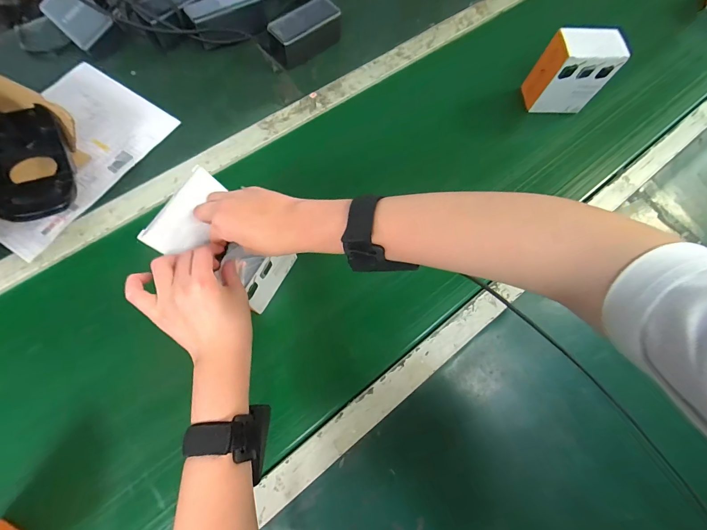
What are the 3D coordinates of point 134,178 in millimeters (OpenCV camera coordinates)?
(-336, -133, 495)

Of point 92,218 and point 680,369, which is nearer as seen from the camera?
point 680,369

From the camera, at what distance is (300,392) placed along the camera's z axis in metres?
0.43

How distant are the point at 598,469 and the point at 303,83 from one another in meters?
0.72

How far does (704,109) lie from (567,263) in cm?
70.9

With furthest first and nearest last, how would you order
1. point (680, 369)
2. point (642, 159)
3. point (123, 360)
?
1. point (642, 159)
2. point (123, 360)
3. point (680, 369)

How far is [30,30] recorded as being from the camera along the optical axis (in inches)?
21.87

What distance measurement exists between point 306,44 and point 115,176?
375mm

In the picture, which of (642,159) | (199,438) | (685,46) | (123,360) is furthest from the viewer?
(685,46)

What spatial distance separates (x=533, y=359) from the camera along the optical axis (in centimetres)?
45.0

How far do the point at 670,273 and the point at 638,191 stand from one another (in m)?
0.51

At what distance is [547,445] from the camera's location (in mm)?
423

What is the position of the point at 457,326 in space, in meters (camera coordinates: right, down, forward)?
(0.147, 0.087, 0.455)

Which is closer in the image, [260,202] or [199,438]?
[199,438]

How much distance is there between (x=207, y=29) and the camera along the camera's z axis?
0.54 m

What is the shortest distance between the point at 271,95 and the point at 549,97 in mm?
483

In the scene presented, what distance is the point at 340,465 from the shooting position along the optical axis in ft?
1.28

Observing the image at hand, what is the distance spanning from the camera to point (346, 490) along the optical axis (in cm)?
38.4

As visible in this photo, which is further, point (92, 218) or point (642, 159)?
point (642, 159)

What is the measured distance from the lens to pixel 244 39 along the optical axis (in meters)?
0.59

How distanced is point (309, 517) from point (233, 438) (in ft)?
0.68

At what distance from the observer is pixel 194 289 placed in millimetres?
278

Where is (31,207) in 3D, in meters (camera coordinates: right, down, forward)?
(-0.416, -0.074, 0.417)
